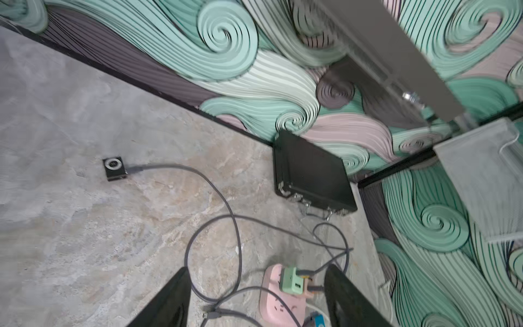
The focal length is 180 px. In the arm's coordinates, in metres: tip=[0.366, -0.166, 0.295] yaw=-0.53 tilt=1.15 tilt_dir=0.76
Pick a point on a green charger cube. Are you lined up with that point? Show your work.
Green charger cube: at (291, 282)
Spot straight below the gripper: (164, 292)
Offset right in the image ≈ 0.208 m
Offset up in the image ≈ 0.017 m
Image right, in the arm's axes = (cos(yaw), sin(yaw)) = (cos(-0.53), sin(-0.53)) = (0.863, -0.506)
Image up, in the arm's axes = (-sin(yaw), cos(yaw)) = (0.506, 0.863)
Move = offset right × image right + offset up × image up = 0.208 × (0.863, -0.506) + 0.017 × (0.506, 0.863) = (0.188, -0.091) m
Goal = tip + move = (0.366, -0.166) + (0.188, -0.091) = (0.554, -0.257) m
Distance to move = √(0.188² + (-0.091)²) = 0.209 m
Lined up (within 0.02 m)? 0.209 ≥ 0.02, so no
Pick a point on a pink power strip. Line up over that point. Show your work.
Pink power strip: at (274, 315)
Spot straight below the gripper: (164, 292)
Offset right in the image ≈ 0.200 m
Offset up in the image ≈ -0.032 m
Image right, in the arm's axes = (cos(yaw), sin(yaw)) = (cos(-0.53), sin(-0.53)) = (0.863, -0.506)
Image up, in the arm's axes = (-sin(yaw), cos(yaw)) = (0.506, 0.863)
Move = offset right × image right + offset up × image up = 0.200 × (0.863, -0.506) + (-0.032) × (0.506, 0.863) = (0.156, -0.129) m
Goal = tip + move = (0.366, -0.166) + (0.156, -0.129) = (0.522, -0.295) m
Distance to move = √(0.156² + (-0.129)²) = 0.202 m
Lined up before moving (within 0.02 m)? 0.202 ≥ 0.02, so no
